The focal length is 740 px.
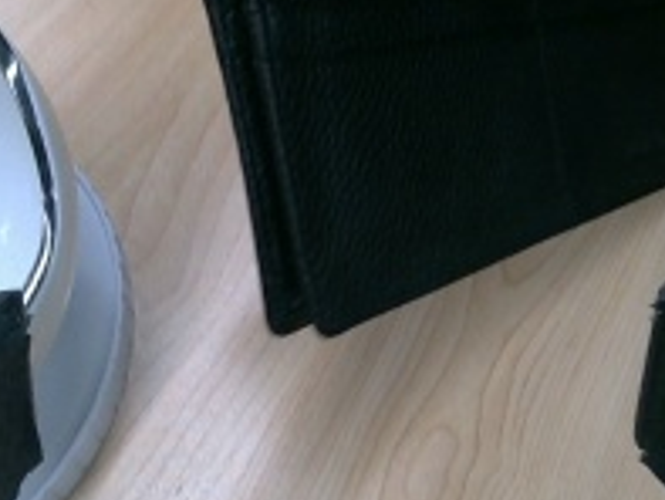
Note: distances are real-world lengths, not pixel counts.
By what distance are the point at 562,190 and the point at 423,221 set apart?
5.7 centimetres

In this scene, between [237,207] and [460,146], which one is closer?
[460,146]

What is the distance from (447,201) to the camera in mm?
196

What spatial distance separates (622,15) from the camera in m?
0.24

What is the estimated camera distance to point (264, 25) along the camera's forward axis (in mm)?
160

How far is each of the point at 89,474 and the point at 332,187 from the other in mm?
108

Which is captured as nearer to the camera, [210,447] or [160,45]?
[210,447]

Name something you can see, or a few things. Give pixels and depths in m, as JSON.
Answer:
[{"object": "wallet", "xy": [470, 96], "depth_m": 0.201}]

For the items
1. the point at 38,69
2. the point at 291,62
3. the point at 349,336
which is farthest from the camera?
the point at 38,69

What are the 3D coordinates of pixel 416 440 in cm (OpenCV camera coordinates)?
(2.4, 5.6, 21.5)

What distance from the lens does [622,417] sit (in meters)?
0.22

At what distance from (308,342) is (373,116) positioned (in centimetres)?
7.8

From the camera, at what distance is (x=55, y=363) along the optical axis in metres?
0.20

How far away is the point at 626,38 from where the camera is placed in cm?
24.1

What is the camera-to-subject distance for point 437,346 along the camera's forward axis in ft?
0.75

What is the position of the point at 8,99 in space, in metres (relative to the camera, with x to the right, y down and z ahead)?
(-0.073, -0.034, 0.161)

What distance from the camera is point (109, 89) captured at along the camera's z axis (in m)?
0.27

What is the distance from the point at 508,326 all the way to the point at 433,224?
0.06 meters
